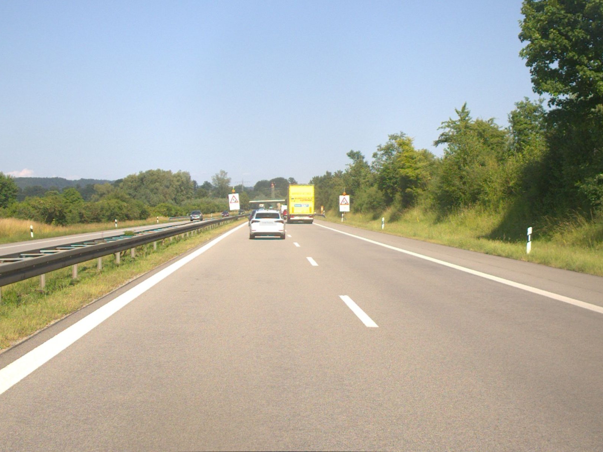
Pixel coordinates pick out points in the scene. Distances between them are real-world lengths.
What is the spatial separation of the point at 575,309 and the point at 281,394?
9.85 m

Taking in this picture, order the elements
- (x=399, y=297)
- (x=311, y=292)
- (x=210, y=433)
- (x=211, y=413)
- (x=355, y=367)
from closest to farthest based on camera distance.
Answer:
(x=210, y=433)
(x=211, y=413)
(x=355, y=367)
(x=399, y=297)
(x=311, y=292)

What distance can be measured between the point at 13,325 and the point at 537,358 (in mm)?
6184

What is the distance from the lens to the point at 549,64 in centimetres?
4693

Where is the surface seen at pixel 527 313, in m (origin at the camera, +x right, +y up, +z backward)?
(3.23, -1.25, -18.55)

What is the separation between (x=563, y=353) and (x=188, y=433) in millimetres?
6070

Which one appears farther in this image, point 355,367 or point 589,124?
point 589,124

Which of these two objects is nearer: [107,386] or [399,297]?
[107,386]

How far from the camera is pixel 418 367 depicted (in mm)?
12294

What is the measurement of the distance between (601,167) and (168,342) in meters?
36.8

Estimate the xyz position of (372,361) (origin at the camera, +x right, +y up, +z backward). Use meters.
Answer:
(0.70, -1.32, -12.70)

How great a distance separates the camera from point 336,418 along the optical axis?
925cm

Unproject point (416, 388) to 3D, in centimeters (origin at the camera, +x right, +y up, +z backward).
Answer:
(96, -135, -1083)

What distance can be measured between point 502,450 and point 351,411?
1.78 meters

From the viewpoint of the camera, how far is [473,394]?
34.1 ft

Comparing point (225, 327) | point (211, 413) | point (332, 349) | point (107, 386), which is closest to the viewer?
point (211, 413)

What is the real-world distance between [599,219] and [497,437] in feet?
138

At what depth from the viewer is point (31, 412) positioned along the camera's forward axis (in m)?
9.39

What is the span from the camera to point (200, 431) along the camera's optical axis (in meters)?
8.73

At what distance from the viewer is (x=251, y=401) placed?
10091 mm

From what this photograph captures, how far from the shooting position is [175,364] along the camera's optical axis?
40.6ft

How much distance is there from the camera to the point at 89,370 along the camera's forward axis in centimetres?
1180

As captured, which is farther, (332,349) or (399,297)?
(399,297)
